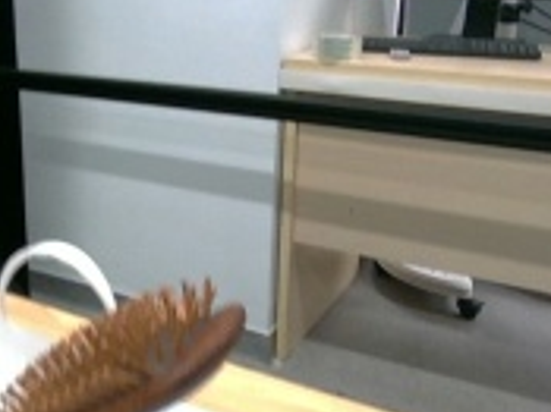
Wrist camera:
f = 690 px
How far back from the lens is the spot at pixel (58,215)?
a: 28.0 ft b: 6.0 ft c: 13.0 ft
b
Distance of the spot at pixel (36,290) from the lens?
a: 6.4 ft b: 4.4 ft
a
Distance of the spot at pixel (313,39) relative to the spot at pixel (36,290)?
a: 6.8 ft b: 3.5 ft c: 13.1 ft
b
The spot at pixel (294,243) is how far from the camera?
a: 5.3 ft b: 8.1 ft
a
